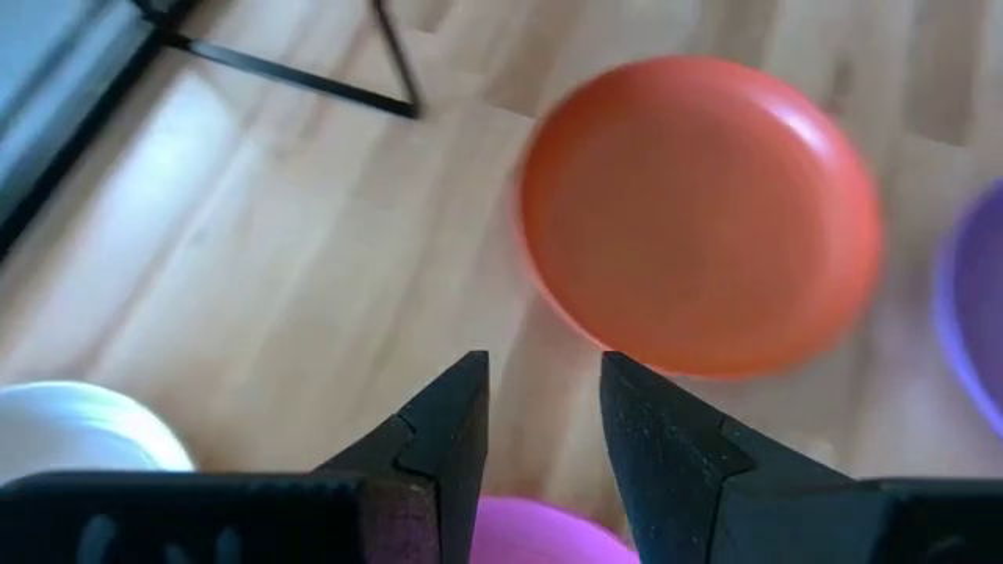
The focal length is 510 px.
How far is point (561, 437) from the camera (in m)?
0.273
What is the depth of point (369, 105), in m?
0.348
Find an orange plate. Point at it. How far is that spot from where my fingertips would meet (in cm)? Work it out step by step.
Where the fingertips would meet: pixel (551, 375), depth ≈ 11.0 cm
Orange plate: pixel (699, 212), depth ≈ 30.5 cm
Forward = object depth - fingertip depth = 30.5 - 11.0 = 19.5 cm
Right of the fingertips ≈ 10.8 cm
Down from the fingertips ≈ -6.4 cm
Distance = √(forward² + right² + down²) = √(19.5² + 10.8² + (-6.4)²) = 23.2 cm
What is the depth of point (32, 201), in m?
0.326
